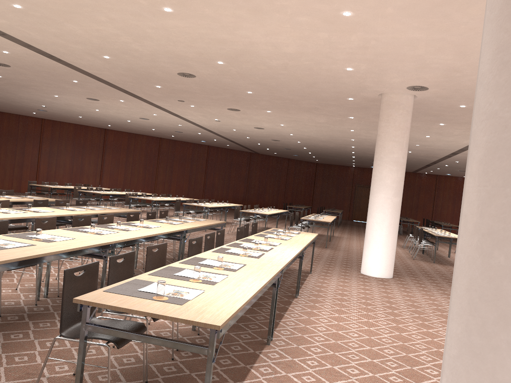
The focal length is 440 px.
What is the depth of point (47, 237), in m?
4.87
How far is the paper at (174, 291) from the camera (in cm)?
316.1
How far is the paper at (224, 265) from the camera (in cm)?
442.8
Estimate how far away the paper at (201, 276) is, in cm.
378.8
